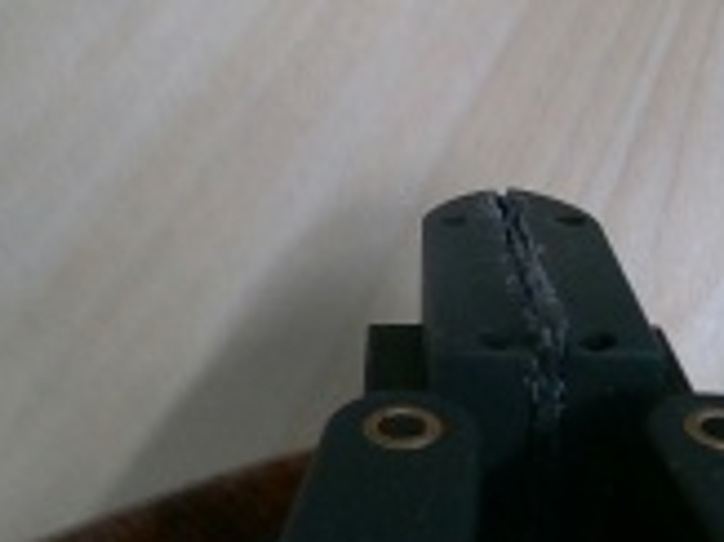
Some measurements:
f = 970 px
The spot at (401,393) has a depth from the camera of 77 millimeters.
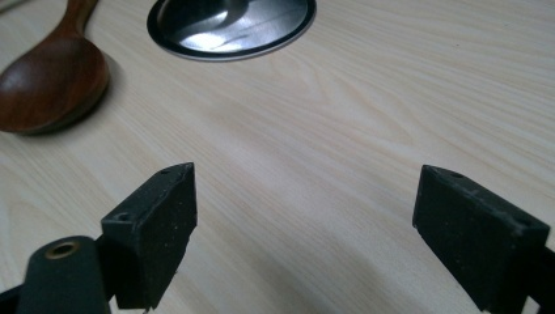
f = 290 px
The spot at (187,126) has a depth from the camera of 179 millimeters.
